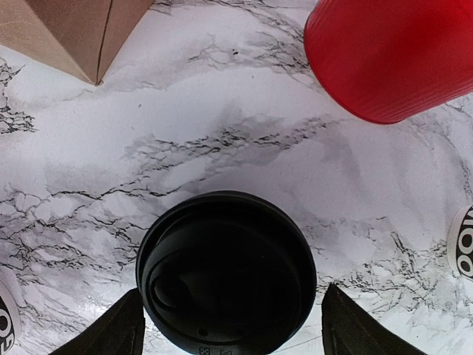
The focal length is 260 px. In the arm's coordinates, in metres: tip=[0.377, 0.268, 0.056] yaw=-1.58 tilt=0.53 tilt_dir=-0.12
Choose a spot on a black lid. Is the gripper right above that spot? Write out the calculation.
Black lid: at (225, 268)
Where the gripper would land: (233, 304)
Offset right in the picture: about -0.003 m
Offset up in the picture: about 0.018 m
Picture right, in the arm's axes = (cos(yaw), sin(yaw)) = (cos(-1.58), sin(-1.58)) = (-0.009, -1.000)
Picture up, in the arm's axes = (-sin(yaw), cos(yaw)) = (1.000, -0.009)
Move = offset right * picture right + offset up * picture up = -0.003 * (-0.009, -1.000) + 0.018 * (1.000, -0.009) = (0.018, 0.003) m
Target = tip + move = (0.377, 0.268) + (0.018, 0.003) = (0.395, 0.271) m
Distance to move = sqrt(0.018^2 + 0.003^2) = 0.018 m
Lined up (within 0.02 m)? 0.018 < 0.02, so yes
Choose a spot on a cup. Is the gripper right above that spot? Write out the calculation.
Cup: at (392, 59)
Where the gripper would land: (233, 304)
Offset right in the picture: about 0.074 m
Offset up in the picture: about 0.105 m
Picture right, in the arm's axes = (cos(yaw), sin(yaw)) = (cos(-1.58), sin(-1.58)) = (-0.009, -1.000)
Picture up, in the arm's axes = (-sin(yaw), cos(yaw)) = (1.000, -0.009)
Move = offset right * picture right + offset up * picture up = 0.074 * (-0.009, -1.000) + 0.105 * (1.000, -0.009) = (0.104, -0.075) m
Target = tip + move = (0.377, 0.268) + (0.104, -0.075) = (0.481, 0.193) m
Distance to move = sqrt(0.104^2 + (-0.075)^2) = 0.128 m
Lined up (within 0.02 m)? 0.128 >= 0.02, so no
